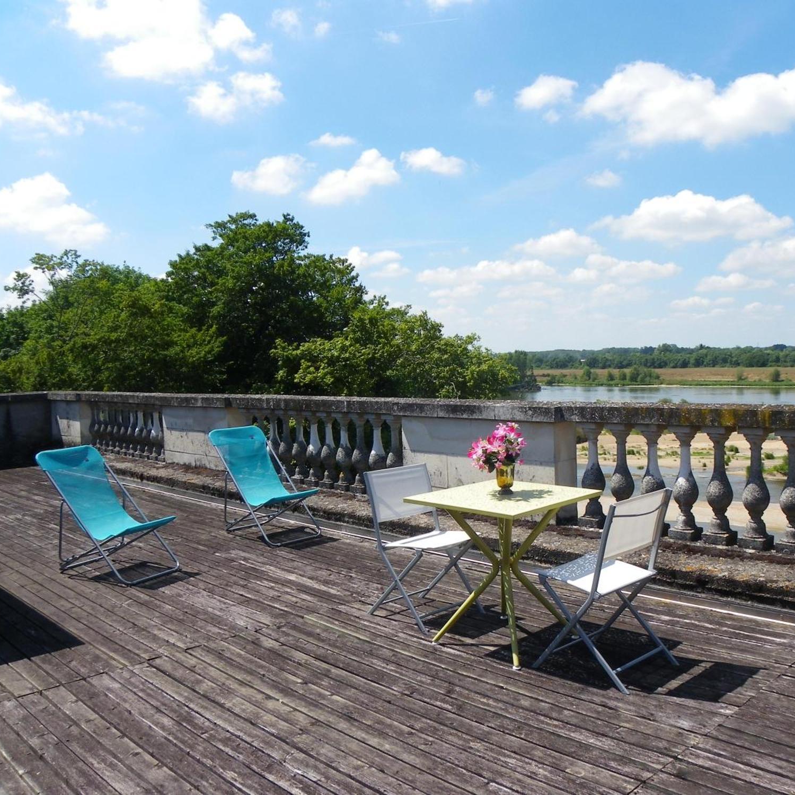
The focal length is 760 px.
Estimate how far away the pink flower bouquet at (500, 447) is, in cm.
415.6
